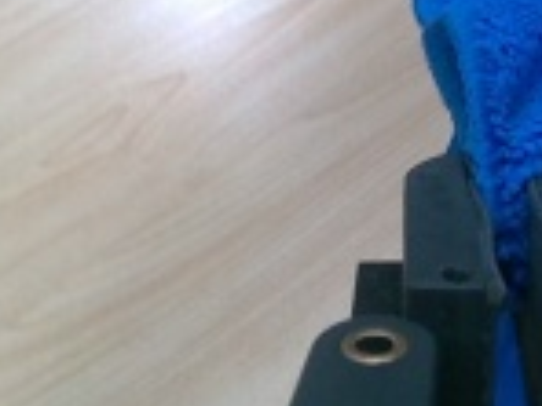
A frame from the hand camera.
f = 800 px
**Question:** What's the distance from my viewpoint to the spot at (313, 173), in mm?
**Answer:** 275 millimeters, roughly.

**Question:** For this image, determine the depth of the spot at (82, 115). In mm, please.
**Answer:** Depth: 302 millimeters.

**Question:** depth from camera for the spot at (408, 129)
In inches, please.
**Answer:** 11.2 inches from the camera.

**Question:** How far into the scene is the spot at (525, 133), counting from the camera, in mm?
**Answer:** Looks like 104 millimeters.

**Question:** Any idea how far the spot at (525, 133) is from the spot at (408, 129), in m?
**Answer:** The distance is about 0.181 meters.

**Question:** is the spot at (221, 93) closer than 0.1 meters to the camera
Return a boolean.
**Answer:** False

